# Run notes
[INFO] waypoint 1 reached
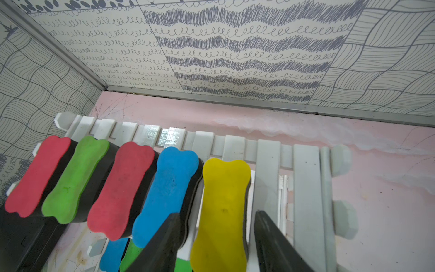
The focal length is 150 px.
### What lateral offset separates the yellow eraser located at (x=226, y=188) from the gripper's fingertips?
right: 0.3 inches

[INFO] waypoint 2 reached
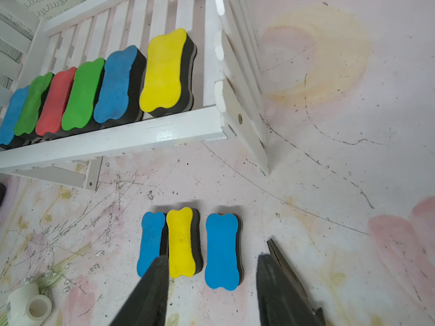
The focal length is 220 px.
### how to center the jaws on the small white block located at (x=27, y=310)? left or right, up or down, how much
left: 9.8 inches and down: 9.4 inches

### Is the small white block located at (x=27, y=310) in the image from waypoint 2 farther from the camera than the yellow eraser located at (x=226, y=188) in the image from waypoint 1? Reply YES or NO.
YES

